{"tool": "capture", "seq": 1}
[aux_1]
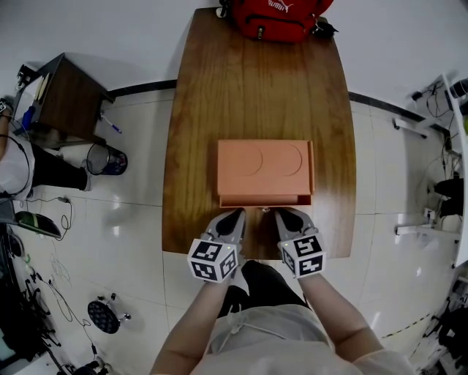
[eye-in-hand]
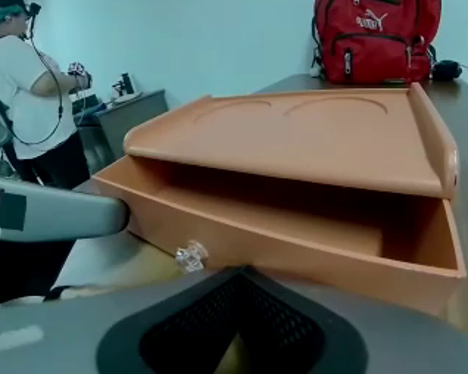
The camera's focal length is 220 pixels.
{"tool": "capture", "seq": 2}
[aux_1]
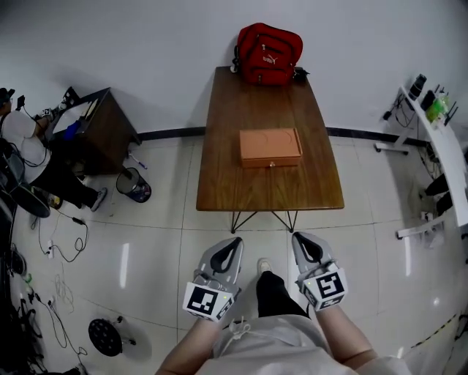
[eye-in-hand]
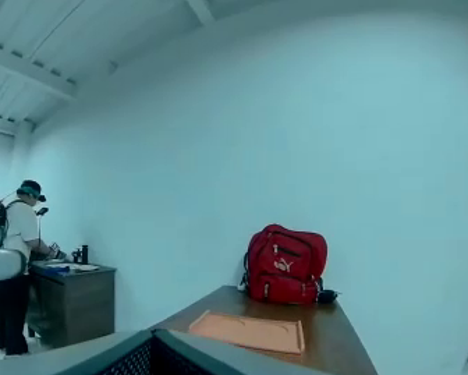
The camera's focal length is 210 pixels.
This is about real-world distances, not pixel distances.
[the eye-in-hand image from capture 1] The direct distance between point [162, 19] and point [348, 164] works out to 1340 millimeters.
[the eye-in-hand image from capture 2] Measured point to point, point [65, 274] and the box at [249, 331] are 1242 millimeters apart.
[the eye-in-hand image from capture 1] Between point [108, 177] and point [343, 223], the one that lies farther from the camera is point [108, 177].
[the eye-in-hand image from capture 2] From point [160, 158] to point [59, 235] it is 1430 millimeters.
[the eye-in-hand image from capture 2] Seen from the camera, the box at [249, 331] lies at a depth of 420 millimeters.
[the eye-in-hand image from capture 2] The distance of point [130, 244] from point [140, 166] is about 596 millimeters.
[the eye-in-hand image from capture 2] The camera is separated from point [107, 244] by 1409 millimeters.
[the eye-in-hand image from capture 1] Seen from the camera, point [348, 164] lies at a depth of 110 millimeters.
